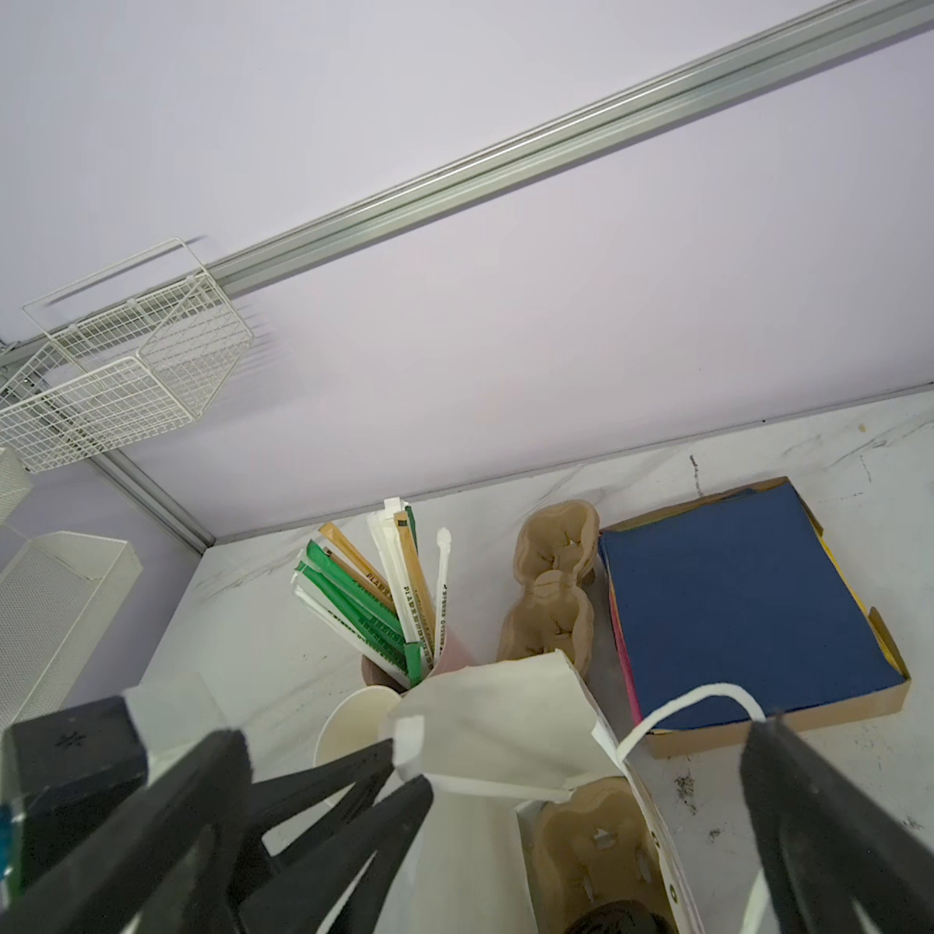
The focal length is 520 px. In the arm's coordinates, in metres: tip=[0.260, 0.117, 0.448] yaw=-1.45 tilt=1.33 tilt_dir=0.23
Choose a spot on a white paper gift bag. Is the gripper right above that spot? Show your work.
White paper gift bag: at (507, 728)
Where the gripper would land: below the image
Gap right in the image ≈ -0.079 m
Gap up in the image ≈ 0.096 m
Image right, in the arm's axes = (cos(yaw), sin(yaw)) = (cos(-1.45), sin(-1.45)) = (0.121, -0.993)
Image up, in the arm's axes = (-sin(yaw), cos(yaw)) = (0.993, 0.121)
Move = gap right × image right + gap up × image up = -0.079 × (0.121, -0.993) + 0.096 × (0.993, 0.121) = (0.086, 0.090) m
Goal = tip + move = (0.260, 0.117) + (0.086, 0.090) = (0.346, 0.207) m
Distance to move = √(0.086² + 0.090²) = 0.124 m
Lined up (within 0.02 m)? 0.124 ≥ 0.02, so no
